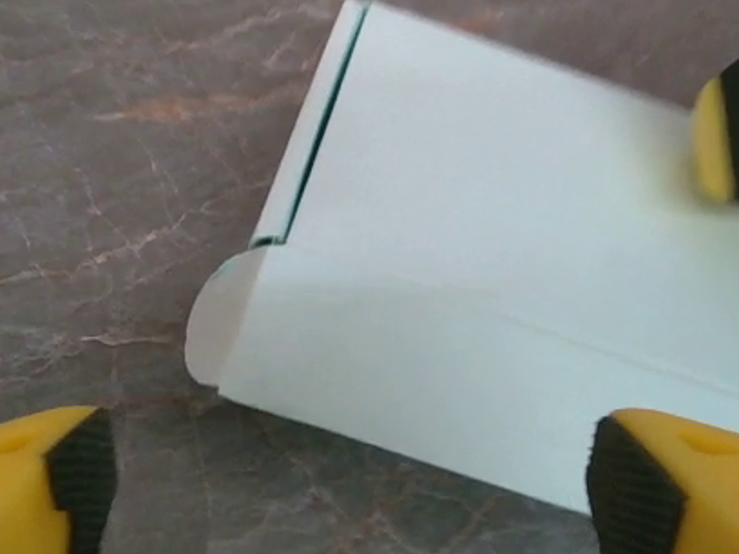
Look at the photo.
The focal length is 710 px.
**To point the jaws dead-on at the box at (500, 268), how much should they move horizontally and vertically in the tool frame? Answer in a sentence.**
The gripper should go 4 cm right and 3 cm down.

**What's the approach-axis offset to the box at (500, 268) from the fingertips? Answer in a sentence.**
The box at (500, 268) is 9 cm ahead.

